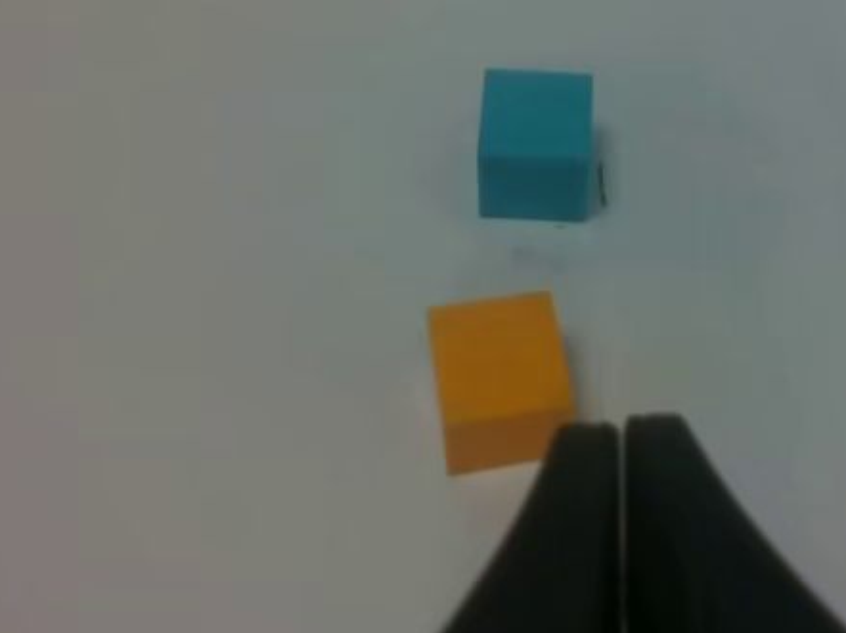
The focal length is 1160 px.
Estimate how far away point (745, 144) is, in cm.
47.1
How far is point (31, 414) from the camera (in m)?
0.386
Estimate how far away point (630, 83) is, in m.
0.488
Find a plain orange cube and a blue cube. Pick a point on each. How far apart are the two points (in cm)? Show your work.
Plain orange cube: at (498, 347), depth ≈ 36.7 cm
Blue cube: at (536, 125), depth ≈ 41.8 cm
Difference across the image ≈ 7.3 cm
Depth difference = 41.8 - 36.7 = 5.1 cm
Total distance = sqrt(difference across the image^2 + depth difference^2) = sqrt(7.3^2 + 5.1^2) = 8.9 cm
